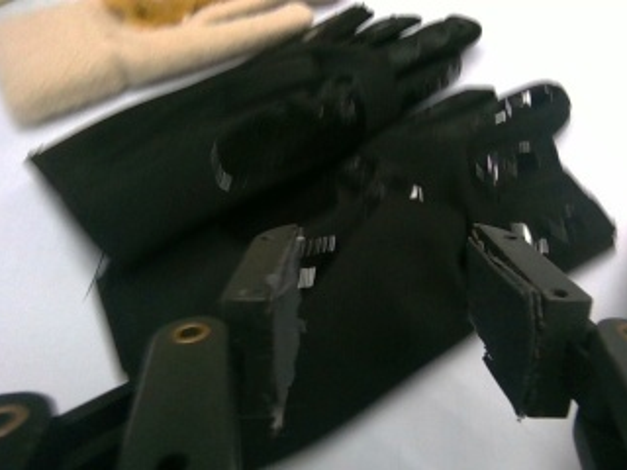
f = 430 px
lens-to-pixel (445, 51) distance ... 20.4 centimeters
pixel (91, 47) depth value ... 21.6 centimeters
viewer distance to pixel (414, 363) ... 14.0 centimeters
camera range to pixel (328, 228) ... 16.5 centimeters
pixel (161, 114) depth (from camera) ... 18.5 centimeters
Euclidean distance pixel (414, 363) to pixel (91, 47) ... 21.0 centimeters
